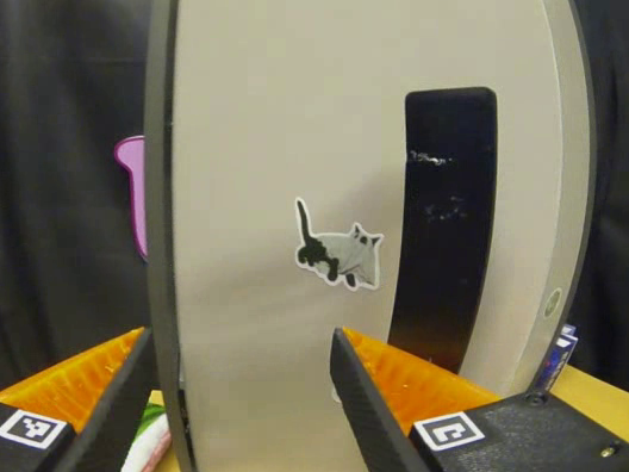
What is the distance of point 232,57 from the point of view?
0.216m

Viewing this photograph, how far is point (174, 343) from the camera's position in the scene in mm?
302

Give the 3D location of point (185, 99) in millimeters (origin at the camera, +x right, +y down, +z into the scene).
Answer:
(-90, -108, 241)

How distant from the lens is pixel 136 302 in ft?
2.186

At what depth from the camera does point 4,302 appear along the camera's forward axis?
0.501 metres

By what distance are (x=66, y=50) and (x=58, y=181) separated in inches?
10.54

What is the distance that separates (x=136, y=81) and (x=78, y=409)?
24.51 inches

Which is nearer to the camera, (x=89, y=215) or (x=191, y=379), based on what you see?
(x=191, y=379)

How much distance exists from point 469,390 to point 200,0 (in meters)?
0.299

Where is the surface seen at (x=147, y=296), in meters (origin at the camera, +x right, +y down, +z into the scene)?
(-0.310, 0.140, 0.669)

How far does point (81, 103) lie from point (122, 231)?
0.889ft

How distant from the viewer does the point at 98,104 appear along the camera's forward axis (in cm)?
53.0

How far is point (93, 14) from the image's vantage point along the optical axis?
0.466 m

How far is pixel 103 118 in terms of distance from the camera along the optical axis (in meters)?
0.542

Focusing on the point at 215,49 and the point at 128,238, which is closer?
the point at 215,49

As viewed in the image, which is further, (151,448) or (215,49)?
(151,448)

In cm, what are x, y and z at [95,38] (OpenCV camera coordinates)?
(-36.5, -37.3, 48.5)

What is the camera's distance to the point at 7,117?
0.461 metres

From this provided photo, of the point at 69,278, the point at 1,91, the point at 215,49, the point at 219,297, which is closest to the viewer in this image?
the point at 215,49

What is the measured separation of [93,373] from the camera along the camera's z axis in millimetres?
99

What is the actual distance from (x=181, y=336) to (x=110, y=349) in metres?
0.194

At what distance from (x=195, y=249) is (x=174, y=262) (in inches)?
1.06

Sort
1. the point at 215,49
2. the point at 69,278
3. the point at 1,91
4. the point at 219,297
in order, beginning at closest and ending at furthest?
the point at 215,49, the point at 219,297, the point at 1,91, the point at 69,278
